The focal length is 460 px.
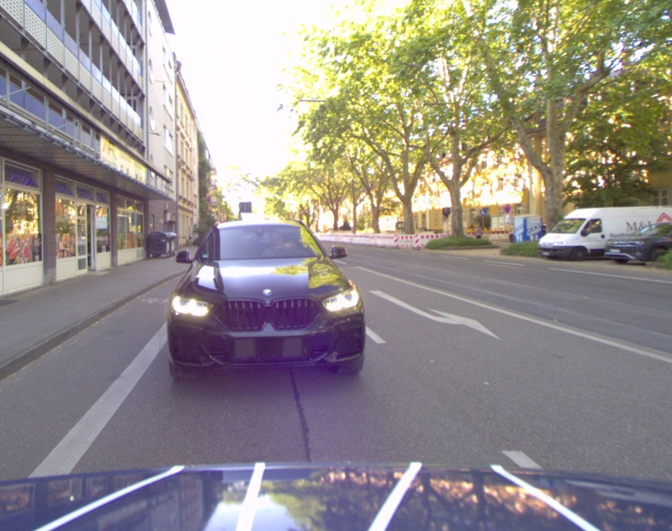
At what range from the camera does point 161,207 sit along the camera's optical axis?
27419 mm

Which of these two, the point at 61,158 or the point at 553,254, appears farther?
the point at 553,254

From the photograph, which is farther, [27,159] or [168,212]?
[168,212]

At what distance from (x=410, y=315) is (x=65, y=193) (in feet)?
34.3

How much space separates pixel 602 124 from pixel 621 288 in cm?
2626

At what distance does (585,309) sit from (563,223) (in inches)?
612

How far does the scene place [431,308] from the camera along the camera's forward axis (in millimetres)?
9928

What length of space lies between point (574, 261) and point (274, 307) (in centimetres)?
2189

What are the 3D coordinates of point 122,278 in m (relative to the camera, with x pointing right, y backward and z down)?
(-6.99, -13.96, 0.44)

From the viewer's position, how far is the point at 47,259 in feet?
35.6

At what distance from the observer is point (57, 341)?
20.5 ft

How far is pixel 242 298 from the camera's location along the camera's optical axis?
14.2 feet

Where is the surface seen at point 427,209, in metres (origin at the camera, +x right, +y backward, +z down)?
(12.42, -70.67, -8.47)

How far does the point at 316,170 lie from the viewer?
66.1 meters

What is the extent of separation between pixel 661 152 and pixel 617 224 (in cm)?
1325

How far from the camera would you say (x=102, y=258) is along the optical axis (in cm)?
1563

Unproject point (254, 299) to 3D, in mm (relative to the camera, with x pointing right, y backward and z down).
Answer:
(-794, -4184, 313)

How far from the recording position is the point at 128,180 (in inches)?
533

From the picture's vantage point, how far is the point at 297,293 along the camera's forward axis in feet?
14.5

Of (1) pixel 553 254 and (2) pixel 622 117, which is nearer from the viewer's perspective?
(1) pixel 553 254

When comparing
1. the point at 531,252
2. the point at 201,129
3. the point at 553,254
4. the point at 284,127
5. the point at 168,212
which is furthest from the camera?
the point at 284,127

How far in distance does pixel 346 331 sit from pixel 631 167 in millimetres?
34849

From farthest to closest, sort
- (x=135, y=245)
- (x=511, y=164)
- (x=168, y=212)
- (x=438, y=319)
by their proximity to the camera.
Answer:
(x=511, y=164)
(x=168, y=212)
(x=135, y=245)
(x=438, y=319)
